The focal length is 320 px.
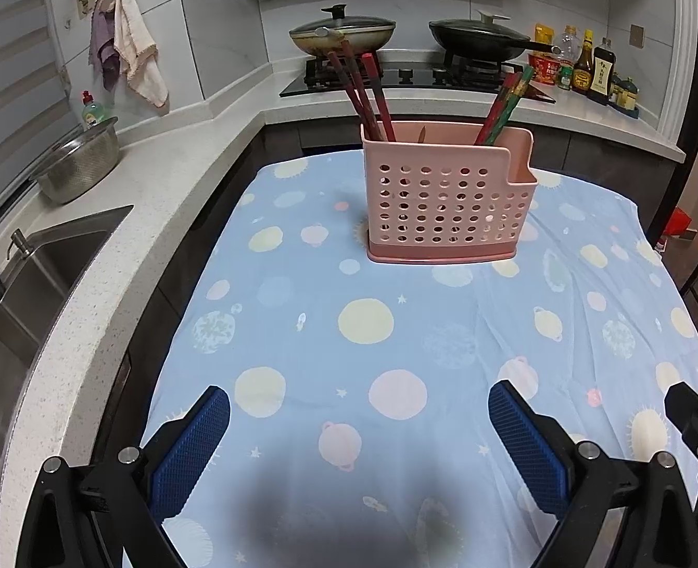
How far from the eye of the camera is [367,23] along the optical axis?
2.229 feet

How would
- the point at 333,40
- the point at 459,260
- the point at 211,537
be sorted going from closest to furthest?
1. the point at 211,537
2. the point at 459,260
3. the point at 333,40

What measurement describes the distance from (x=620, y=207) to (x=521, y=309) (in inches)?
14.71

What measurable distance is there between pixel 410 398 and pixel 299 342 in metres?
0.12

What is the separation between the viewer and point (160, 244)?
0.35 m

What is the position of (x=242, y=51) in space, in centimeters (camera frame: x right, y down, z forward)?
(-34.8, -75.3, 79.7)

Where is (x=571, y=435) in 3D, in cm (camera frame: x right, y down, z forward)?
(19.5, 13.2, 20.7)

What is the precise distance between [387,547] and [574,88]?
140.0 centimetres

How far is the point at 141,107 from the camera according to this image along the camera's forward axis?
0.63 metres

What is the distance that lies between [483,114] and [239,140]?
1.791 feet

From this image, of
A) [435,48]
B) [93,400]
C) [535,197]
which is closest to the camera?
[93,400]

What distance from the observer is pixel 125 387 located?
0.886 ft

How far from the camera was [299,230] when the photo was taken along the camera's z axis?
16.07 inches

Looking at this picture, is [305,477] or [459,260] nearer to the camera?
[305,477]

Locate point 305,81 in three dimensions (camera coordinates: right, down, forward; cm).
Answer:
(-13.0, -59.1, 79.3)

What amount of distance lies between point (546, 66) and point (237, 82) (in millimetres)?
1055

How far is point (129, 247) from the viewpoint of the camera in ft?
1.12

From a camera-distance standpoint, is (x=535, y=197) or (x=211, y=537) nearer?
(x=211, y=537)

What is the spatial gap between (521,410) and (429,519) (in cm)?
16.6

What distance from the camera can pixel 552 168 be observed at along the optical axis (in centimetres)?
71.4

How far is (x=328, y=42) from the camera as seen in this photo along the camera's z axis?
0.69 meters

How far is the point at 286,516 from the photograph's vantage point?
19.4cm

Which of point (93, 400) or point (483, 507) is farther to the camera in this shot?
point (93, 400)
